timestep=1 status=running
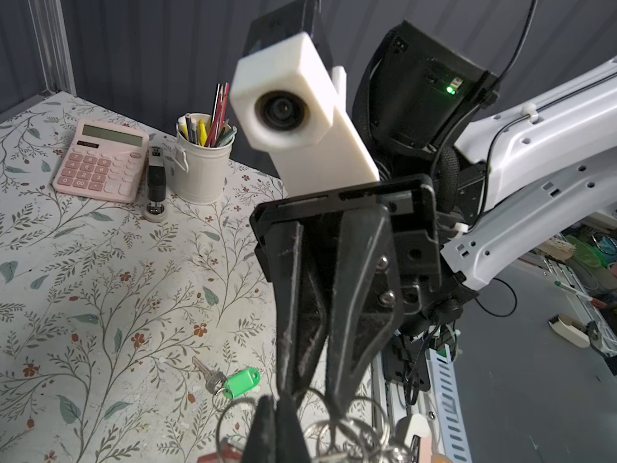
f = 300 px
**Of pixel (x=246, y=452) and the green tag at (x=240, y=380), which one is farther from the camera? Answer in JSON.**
{"value": "green tag at (x=240, y=380)"}

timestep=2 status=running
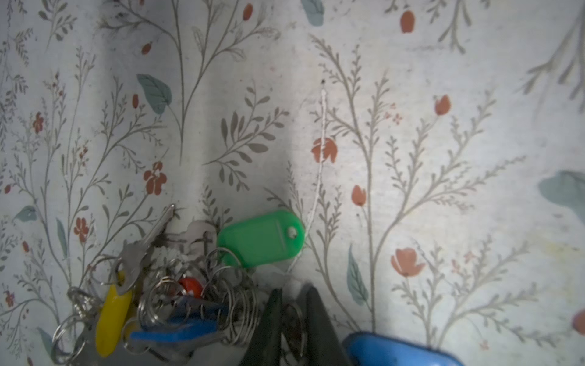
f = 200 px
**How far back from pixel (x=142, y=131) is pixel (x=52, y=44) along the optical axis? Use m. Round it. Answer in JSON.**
{"value_m": 0.03}

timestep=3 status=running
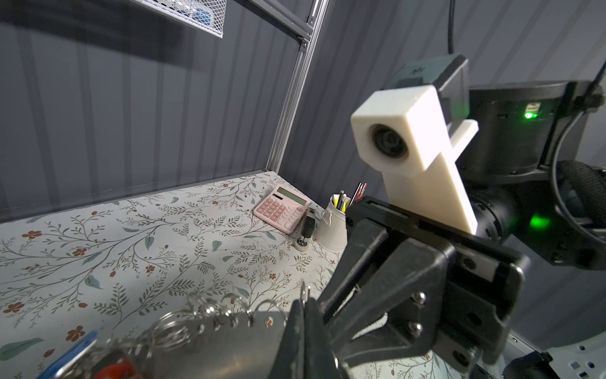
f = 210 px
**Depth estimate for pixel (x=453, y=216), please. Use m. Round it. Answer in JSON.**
{"value_m": 0.12}

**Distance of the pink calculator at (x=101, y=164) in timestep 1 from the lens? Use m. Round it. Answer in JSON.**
{"value_m": 0.48}

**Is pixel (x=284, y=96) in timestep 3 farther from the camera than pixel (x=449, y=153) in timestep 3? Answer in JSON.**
{"value": true}

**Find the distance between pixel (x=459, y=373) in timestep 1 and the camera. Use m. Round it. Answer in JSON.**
{"value_m": 0.51}

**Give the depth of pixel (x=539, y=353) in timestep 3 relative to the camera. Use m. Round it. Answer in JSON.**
{"value_m": 0.29}

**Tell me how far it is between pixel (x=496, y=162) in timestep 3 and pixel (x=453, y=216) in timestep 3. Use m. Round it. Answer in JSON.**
{"value_m": 0.06}

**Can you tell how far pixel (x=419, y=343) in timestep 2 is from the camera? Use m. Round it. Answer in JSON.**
{"value_m": 0.09}

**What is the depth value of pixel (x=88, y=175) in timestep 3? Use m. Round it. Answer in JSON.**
{"value_m": 0.42}

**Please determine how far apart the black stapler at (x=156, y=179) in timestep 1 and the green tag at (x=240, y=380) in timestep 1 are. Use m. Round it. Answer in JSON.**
{"value_m": 0.30}

